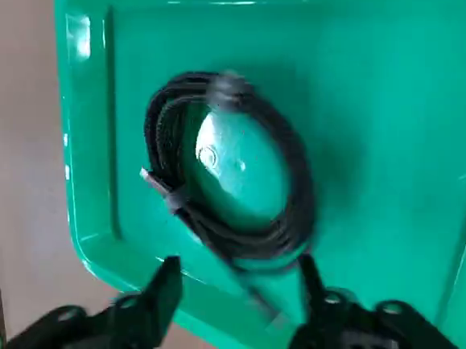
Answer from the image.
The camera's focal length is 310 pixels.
The coil @ <294, 173> is positioned to the gripper's right.
The scene depth at the coil @ <294, 173> is 17.5 cm.
On the wrist cam picture, the coil @ <294, 173> is away from where the fingers aim, vertically, by 4.3 cm up.
